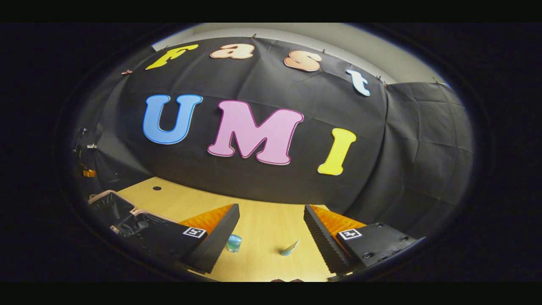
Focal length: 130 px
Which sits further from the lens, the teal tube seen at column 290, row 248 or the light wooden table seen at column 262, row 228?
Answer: The light wooden table
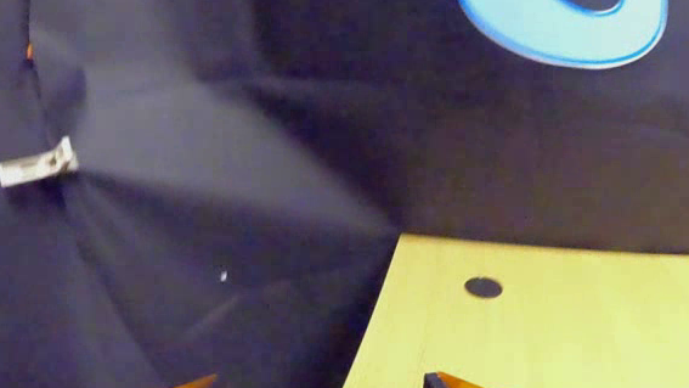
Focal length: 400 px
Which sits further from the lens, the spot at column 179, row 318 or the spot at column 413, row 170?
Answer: The spot at column 413, row 170
